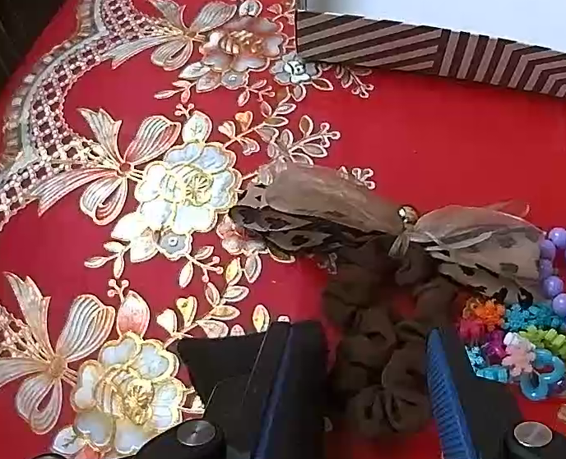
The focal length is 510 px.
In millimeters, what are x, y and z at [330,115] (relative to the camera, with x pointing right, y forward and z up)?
(24, 259, 59)

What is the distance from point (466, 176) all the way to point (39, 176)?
225 mm

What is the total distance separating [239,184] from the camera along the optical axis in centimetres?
24.3

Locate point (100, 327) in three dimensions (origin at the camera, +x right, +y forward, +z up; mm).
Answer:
(-82, 214, -43)

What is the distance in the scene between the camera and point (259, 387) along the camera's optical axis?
96mm

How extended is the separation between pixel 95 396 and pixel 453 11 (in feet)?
0.987

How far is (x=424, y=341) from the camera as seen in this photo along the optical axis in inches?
7.21

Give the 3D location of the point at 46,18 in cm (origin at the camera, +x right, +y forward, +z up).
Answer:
(-26.3, 47.4, 22.2)

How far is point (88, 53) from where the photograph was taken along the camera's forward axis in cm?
29.8

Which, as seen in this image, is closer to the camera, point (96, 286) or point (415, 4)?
point (96, 286)

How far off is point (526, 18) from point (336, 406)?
0.904ft

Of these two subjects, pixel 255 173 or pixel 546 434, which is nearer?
pixel 546 434

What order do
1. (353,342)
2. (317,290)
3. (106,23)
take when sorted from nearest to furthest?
(353,342) → (317,290) → (106,23)

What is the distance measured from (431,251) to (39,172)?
8.13 inches

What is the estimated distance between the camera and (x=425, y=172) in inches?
9.41

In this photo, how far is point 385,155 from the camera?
245 millimetres

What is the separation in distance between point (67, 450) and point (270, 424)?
15.0cm

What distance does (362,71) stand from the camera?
27.3 centimetres

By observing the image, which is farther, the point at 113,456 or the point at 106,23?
the point at 106,23

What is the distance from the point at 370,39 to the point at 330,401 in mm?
181

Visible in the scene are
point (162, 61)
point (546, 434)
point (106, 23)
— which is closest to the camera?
point (546, 434)

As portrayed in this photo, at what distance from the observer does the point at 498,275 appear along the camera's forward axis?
19.9 cm

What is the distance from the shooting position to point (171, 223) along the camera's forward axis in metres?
0.235
